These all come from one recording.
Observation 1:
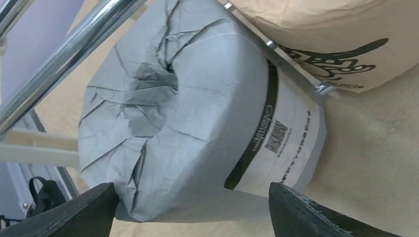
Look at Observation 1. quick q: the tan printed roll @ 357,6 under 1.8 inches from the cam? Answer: no
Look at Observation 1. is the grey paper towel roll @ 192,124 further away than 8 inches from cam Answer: no
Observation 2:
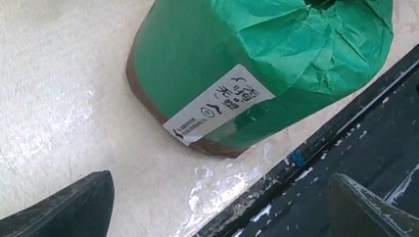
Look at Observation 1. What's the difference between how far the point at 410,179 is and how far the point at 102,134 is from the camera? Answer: 2.1 inches
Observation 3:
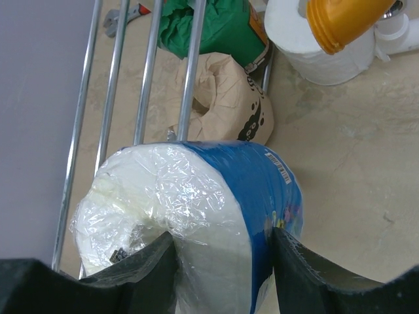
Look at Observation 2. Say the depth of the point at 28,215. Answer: 4.1 inches
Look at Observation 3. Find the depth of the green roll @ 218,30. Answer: 12.3 inches
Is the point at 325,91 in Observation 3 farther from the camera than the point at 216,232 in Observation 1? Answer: yes
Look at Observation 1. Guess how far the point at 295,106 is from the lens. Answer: 6.6 inches
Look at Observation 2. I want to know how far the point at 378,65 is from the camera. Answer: 7.2 inches
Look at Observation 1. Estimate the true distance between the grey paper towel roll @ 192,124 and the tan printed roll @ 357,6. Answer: 2.8 inches
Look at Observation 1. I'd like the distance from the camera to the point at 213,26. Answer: 5.4 inches
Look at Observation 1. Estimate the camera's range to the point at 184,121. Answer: 5.2 inches
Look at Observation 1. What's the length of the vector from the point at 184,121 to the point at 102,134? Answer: 1.9 inches
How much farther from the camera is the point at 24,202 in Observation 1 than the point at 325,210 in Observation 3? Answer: 3.9 inches
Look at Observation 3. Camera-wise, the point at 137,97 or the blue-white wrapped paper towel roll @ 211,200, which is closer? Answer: the blue-white wrapped paper towel roll @ 211,200
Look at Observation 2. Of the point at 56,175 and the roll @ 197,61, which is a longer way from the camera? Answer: the point at 56,175
